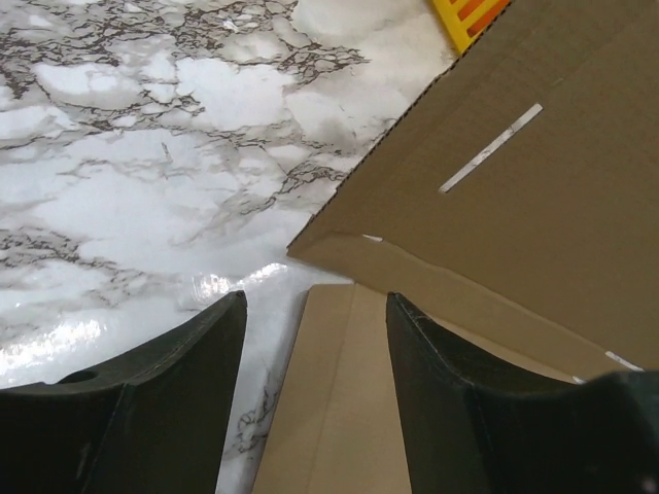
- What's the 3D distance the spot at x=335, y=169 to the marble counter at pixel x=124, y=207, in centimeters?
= 11.2
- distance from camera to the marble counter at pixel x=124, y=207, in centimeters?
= 17.3
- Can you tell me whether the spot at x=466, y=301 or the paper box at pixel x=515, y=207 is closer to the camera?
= paper box at pixel x=515, y=207
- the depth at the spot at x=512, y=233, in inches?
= 7.8
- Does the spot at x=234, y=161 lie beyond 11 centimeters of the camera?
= Yep
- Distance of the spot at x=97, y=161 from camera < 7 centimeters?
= Nope
